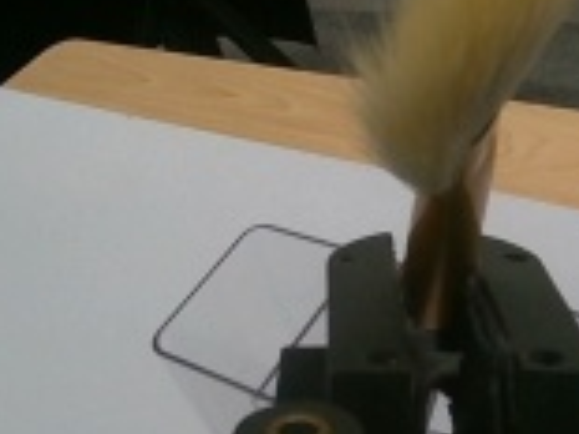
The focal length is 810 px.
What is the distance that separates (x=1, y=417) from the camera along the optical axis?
1.319ft

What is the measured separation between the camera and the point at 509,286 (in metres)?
0.092

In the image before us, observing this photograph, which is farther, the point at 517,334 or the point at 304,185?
the point at 304,185

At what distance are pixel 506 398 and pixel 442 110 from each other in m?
0.029

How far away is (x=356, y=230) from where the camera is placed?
0.430 metres

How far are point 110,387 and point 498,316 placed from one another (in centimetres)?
33.7

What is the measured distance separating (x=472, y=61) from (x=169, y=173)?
1.462 ft

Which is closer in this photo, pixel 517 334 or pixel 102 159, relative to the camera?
pixel 517 334

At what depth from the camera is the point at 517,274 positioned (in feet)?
0.312

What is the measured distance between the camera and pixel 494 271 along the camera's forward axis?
9.6 cm

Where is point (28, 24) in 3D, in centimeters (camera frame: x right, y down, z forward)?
(-41.2, -30.4, 134.6)

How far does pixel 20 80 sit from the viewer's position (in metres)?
0.717

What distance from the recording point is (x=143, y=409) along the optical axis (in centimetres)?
37.9

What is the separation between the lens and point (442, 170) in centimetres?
8.7

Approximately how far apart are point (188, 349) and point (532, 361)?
202mm

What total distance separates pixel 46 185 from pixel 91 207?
0.051 m

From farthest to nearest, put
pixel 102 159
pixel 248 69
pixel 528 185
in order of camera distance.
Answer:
pixel 248 69 > pixel 102 159 > pixel 528 185

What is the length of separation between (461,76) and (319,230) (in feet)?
1.174

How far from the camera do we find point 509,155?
0.467 m

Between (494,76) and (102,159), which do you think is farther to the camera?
(102,159)

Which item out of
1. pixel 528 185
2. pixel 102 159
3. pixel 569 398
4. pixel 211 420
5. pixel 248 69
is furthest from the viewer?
pixel 248 69

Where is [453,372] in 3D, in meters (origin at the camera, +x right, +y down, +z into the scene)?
(0.019, 0.018, 0.091)

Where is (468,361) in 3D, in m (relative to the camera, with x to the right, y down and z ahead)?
(0.020, 0.016, 0.089)
